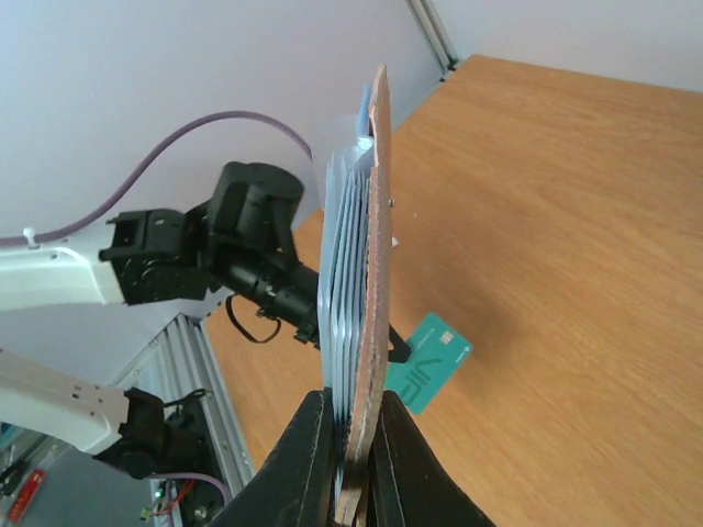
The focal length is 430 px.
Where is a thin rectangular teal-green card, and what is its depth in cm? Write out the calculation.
Location: (441, 350)
Edge pixels: (410, 352), (446, 381)
Size in pixels = √((446 − 410)² + (381 − 352)²) = 46 px
Physical size ≈ 4.2 cm
Distance from the camera = focal length × physical size ÷ size in pixels = 430 × 4.2 ÷ 46 = 39.3 cm
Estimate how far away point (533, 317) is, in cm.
45.8
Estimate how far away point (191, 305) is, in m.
0.855
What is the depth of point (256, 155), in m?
0.769
